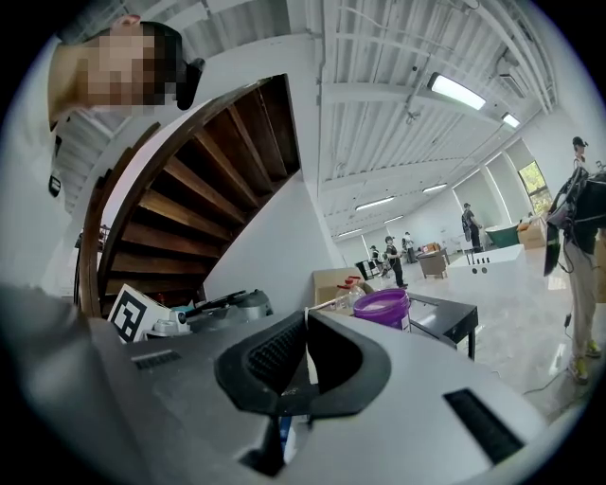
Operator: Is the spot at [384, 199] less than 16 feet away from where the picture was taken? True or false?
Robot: true
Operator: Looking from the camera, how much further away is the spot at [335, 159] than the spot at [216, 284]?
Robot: approx. 1.2 feet
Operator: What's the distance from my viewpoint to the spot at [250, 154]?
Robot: approx. 3.7 feet
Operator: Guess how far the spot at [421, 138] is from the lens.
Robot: approx. 5.9 feet
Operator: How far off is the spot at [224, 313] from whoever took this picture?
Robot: approx. 1.9 feet
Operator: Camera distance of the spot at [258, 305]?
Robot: approx. 3.9 feet
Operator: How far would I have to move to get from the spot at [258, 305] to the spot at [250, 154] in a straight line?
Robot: approx. 4.4 feet
